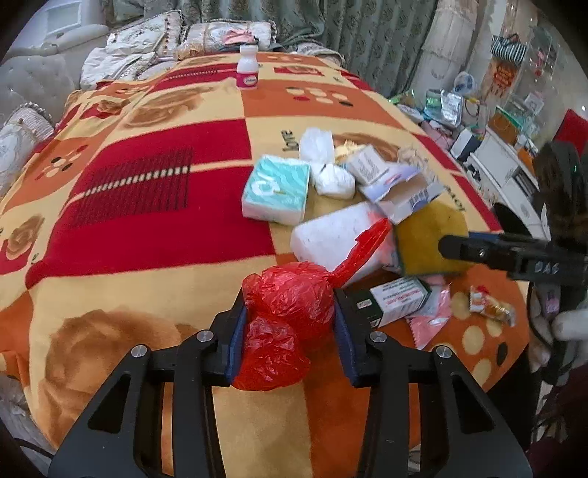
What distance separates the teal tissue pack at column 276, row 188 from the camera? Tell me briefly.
Somewhere near 0.215 m.
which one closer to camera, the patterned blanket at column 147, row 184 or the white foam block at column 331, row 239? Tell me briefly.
The white foam block is closest.
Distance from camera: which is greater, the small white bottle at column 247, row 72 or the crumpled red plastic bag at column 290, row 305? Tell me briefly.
The more distant is the small white bottle.
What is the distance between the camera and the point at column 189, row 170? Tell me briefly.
Close to 0.259 m.
